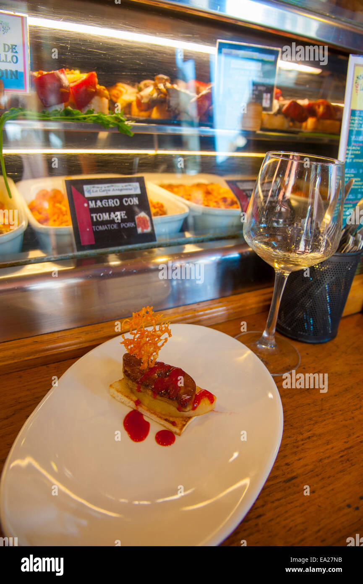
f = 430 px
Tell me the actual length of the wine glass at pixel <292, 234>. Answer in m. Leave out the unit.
0.217
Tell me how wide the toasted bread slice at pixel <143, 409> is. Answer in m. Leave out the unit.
0.054
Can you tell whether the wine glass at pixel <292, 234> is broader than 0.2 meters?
no
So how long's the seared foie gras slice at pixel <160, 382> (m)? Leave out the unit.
0.069
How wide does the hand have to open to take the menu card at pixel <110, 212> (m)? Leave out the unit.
0.101
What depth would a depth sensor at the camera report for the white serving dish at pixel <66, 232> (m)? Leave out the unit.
0.498
